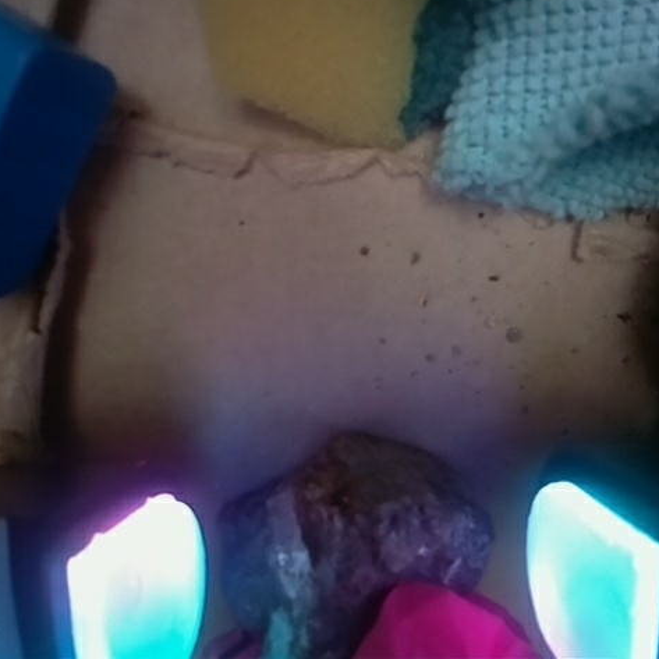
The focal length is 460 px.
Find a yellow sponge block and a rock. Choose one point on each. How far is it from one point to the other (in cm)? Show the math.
Yellow sponge block: pixel (323, 59), depth ≈ 4.7 cm
Rock: pixel (374, 516), depth ≈ 5.5 cm
Gap in the image plane ≈ 5.1 cm
Depth gap = 5.5 - 4.7 = 0.8 cm
Distance = sqrt(gap in the image plane^2 + depth gap^2) = sqrt(5.1^2 + 0.8^2) = 5.2 cm
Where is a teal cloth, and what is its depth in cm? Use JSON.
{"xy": [602, 102], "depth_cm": 4.2}
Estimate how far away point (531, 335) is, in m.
0.072
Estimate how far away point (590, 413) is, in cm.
7.7
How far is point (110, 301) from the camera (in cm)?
6.5
